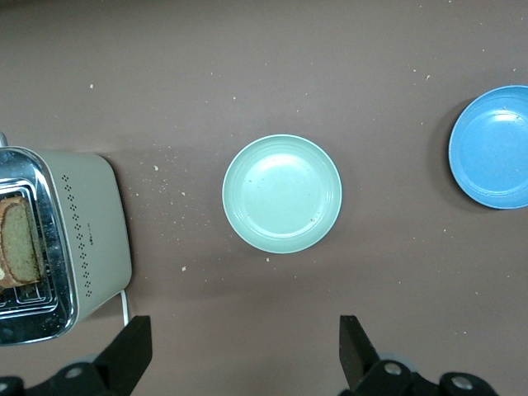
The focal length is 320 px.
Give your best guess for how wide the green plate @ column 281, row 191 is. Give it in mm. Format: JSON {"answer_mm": 196}
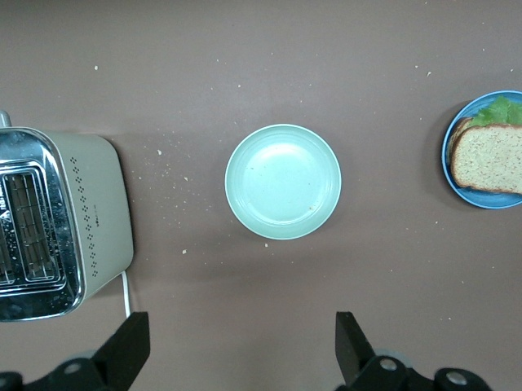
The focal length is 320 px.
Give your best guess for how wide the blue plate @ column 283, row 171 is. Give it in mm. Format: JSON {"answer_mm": 197}
